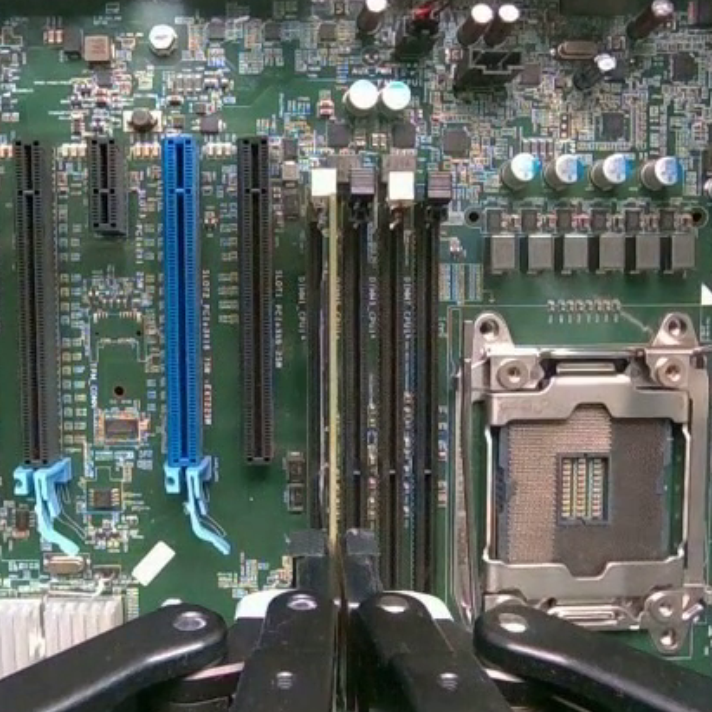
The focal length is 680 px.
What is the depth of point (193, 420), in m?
0.19
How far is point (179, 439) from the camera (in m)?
0.19
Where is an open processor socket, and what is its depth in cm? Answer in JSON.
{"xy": [586, 482], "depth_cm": 20.0}
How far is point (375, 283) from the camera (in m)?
0.20
